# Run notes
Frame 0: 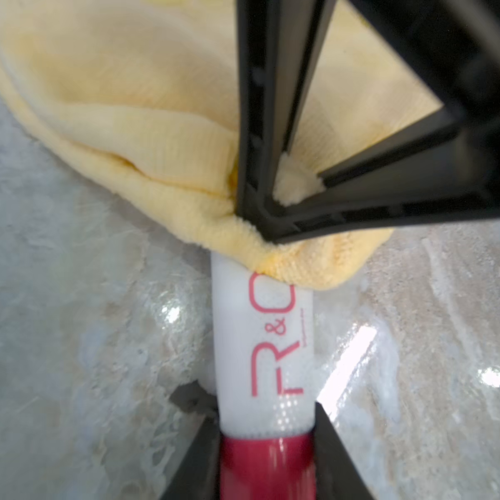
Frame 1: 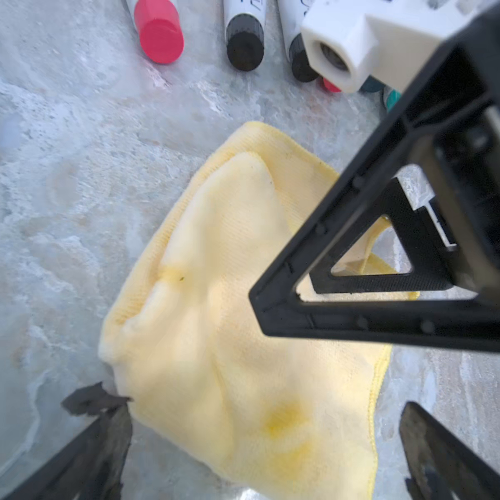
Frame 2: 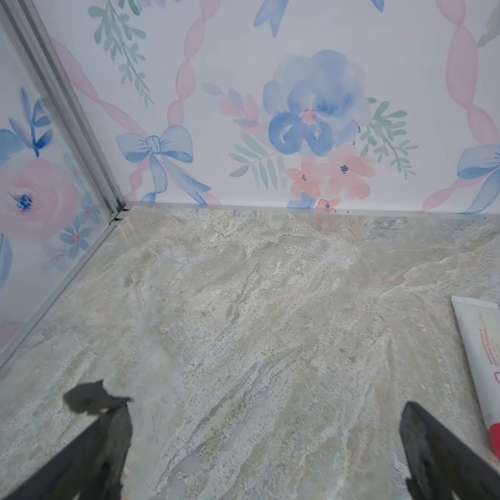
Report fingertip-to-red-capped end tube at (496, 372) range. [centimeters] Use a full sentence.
The distance from the fingertips to the red-capped end tube at (496, 372) is 27.0 cm.
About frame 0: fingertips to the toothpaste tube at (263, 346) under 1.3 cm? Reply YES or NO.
NO
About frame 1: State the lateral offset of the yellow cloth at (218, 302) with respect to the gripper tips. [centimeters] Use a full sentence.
To line the gripper up with the yellow cloth at (218, 302), it needs to move 2.5 cm to the left.
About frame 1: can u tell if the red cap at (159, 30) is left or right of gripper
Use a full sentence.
With respect to the fingers, the red cap at (159, 30) is located on the left.
